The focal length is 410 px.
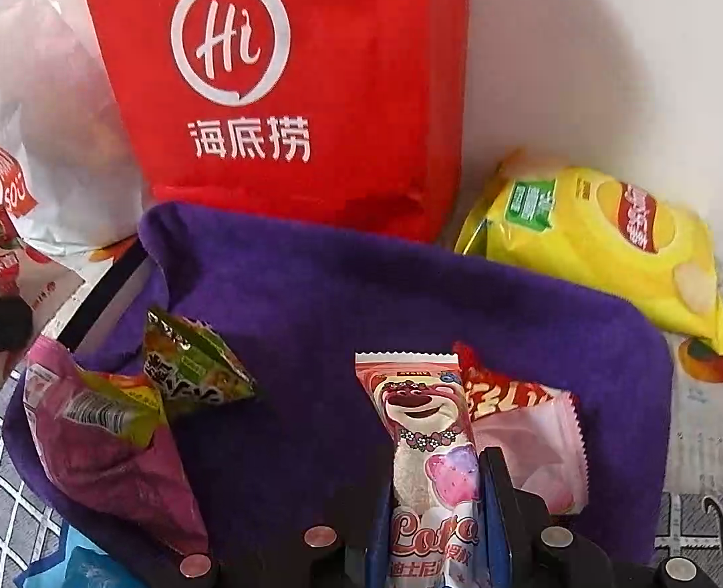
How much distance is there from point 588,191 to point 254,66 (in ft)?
0.704

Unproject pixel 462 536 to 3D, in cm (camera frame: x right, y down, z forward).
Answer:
(2.2, 5.7, 8.4)

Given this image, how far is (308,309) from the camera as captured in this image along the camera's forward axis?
0.245m

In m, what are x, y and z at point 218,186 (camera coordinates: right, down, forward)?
(-0.102, -0.077, 0.271)

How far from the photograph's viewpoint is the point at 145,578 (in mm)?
119

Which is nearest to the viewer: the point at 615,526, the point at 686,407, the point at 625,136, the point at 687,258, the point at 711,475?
the point at 615,526

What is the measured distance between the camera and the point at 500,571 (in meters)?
0.066

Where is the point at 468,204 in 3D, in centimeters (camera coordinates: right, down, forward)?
(7.6, -6.7, 28.9)

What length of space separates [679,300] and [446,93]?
0.601 ft

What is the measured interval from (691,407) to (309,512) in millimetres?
216

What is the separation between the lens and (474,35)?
234mm

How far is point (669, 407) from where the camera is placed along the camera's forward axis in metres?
0.157

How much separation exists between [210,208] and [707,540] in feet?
1.189

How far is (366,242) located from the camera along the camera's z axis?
0.238 meters

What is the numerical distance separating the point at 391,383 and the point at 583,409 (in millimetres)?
111

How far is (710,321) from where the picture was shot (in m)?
0.186

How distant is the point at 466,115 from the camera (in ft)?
0.919

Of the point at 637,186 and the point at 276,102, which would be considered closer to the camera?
the point at 276,102

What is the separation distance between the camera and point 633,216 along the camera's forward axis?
0.220m

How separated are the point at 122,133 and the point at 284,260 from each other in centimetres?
19.8

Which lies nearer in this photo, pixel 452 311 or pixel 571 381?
pixel 571 381

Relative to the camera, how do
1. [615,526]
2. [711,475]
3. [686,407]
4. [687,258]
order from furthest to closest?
1. [687,258]
2. [686,407]
3. [711,475]
4. [615,526]
